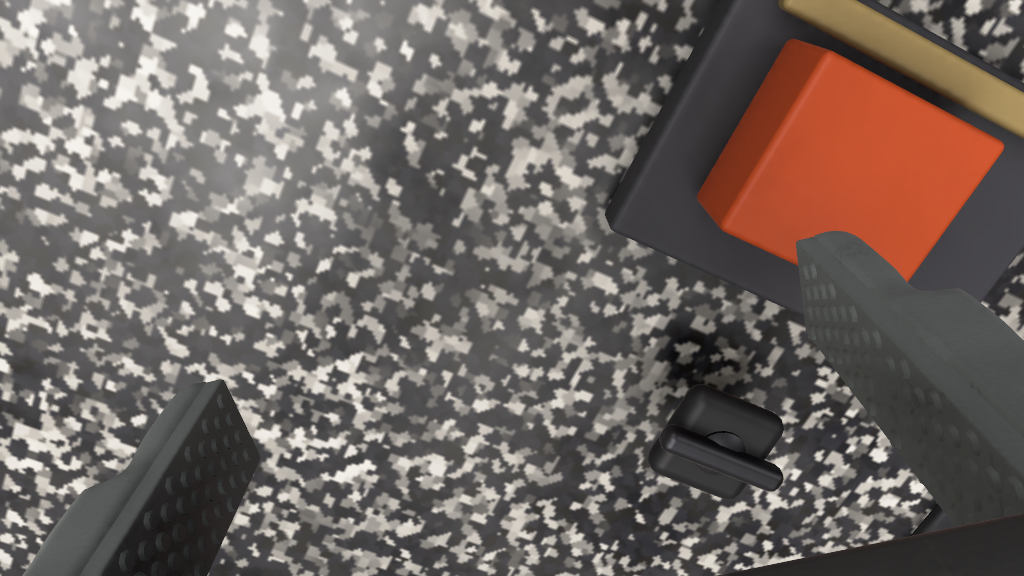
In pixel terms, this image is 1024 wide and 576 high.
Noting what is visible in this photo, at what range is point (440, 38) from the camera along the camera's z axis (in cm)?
22.5

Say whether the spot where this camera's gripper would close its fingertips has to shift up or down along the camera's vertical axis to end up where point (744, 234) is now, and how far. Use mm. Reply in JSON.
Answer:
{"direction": "up", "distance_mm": 27}

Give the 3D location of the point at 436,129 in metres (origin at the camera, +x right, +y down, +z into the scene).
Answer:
(-0.023, -0.048, 0.236)

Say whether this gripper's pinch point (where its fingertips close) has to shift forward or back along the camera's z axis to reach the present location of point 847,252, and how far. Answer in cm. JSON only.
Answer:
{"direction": "back", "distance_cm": 2.0}

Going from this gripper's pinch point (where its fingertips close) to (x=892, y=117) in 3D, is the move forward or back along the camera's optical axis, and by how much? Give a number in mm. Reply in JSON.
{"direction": "forward", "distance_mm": 40}

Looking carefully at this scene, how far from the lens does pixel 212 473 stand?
0.14 metres

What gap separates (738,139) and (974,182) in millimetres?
59

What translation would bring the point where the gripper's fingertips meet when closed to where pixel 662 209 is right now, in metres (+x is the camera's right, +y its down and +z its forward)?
(0.045, -0.036, 0.080)

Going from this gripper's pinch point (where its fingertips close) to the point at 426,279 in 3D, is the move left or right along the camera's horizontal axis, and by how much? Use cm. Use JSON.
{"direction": "left", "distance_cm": 2.8}

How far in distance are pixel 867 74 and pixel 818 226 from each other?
0.127 feet

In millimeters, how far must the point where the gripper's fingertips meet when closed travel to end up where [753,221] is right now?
85

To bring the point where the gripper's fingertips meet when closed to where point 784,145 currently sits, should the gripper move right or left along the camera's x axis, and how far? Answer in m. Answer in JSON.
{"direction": "right", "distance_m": 0.067}

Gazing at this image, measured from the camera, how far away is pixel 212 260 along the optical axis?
0.823ft

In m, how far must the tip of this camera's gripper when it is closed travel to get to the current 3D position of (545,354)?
0.12

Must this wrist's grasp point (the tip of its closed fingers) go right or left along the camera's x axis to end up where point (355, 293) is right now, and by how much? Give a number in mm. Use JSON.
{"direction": "left", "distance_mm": 51}

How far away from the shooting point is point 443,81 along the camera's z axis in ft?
0.76

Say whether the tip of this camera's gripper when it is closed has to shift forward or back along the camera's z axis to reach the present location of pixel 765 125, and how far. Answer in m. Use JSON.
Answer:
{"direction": "forward", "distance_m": 0.049}

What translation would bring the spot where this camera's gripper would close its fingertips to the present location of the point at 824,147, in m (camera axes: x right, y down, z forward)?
(0.077, -0.048, 0.042)

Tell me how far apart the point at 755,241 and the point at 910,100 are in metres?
0.05

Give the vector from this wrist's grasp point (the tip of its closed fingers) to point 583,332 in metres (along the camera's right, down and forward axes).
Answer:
(0.024, 0.002, 0.113)
